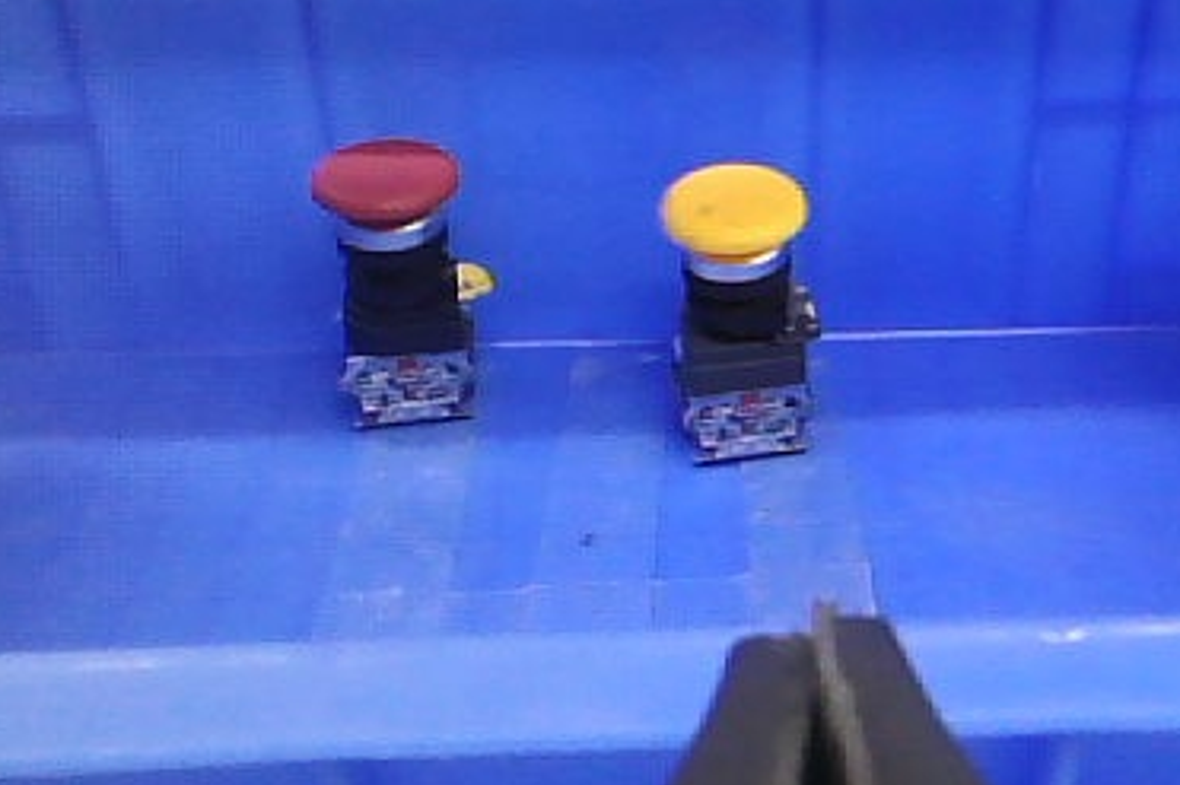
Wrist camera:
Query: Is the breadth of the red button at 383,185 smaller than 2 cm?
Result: no
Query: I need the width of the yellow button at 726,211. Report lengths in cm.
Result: Maybe 3.6 cm.
